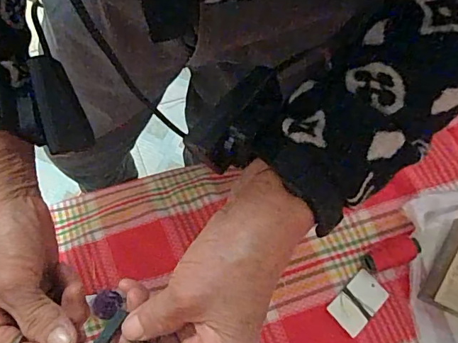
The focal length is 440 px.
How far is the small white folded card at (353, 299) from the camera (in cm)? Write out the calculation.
Edges: (378, 281), (338, 325)
Real span ≈ 6.4 cm
Apparent span = sqrt((378 - 338)^2 + (325 - 281)^2) = 59 px
Distance from the camera = focal length * real span / apparent span = 440 * 6.4 / 59 = 47.7 cm
